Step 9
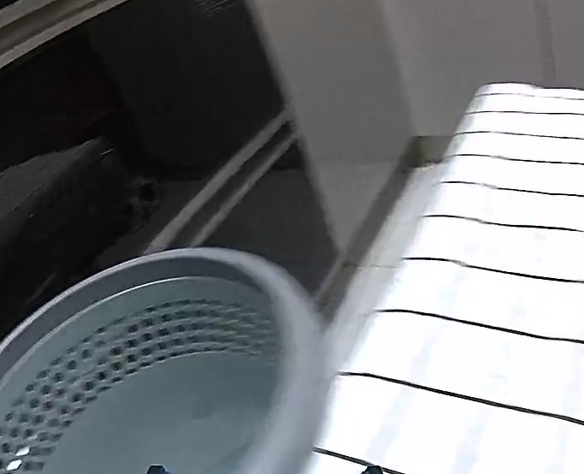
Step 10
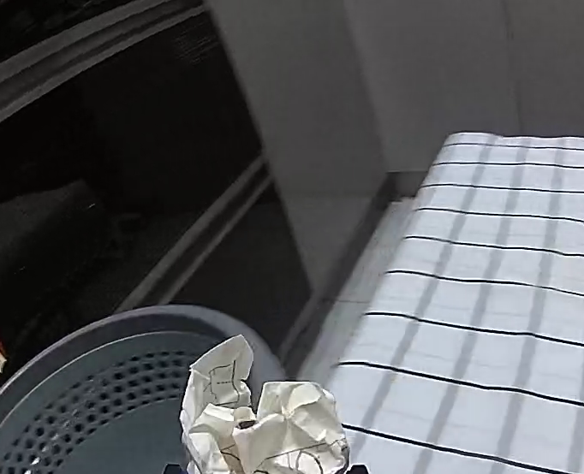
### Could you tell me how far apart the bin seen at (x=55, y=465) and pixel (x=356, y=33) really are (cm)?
105.4 cm

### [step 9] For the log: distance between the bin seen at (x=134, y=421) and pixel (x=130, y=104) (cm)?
31.9 cm

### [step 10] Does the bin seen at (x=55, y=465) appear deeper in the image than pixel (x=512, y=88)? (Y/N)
N

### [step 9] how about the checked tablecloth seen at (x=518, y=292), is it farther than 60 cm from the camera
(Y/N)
N

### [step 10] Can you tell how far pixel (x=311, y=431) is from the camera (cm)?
11.1 cm

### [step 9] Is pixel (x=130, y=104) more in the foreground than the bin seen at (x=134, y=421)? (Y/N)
N

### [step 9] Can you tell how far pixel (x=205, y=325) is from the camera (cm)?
37.9 cm

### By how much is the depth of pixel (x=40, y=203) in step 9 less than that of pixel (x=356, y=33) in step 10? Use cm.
69.5 cm

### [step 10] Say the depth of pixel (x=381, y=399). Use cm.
28.5 cm

